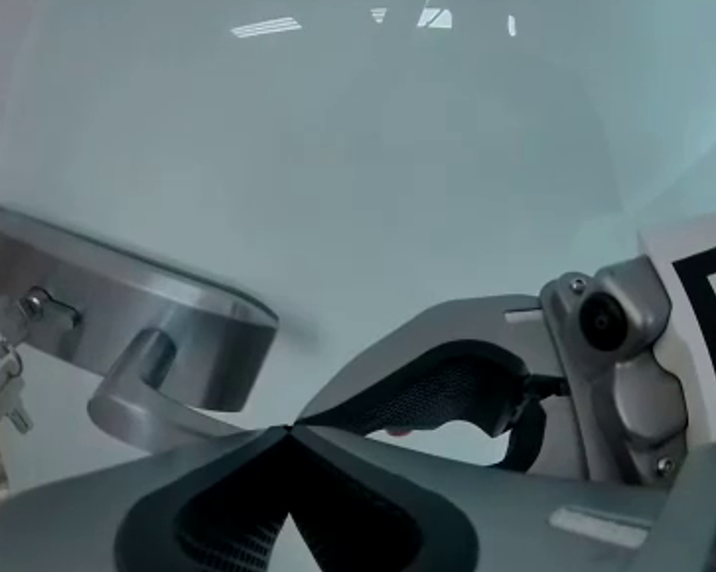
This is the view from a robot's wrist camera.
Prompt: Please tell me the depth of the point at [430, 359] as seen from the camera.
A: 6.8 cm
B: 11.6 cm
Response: B

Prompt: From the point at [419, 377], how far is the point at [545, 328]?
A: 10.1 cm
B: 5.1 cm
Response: B

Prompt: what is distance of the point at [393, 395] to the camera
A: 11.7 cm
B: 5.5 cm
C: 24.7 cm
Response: A

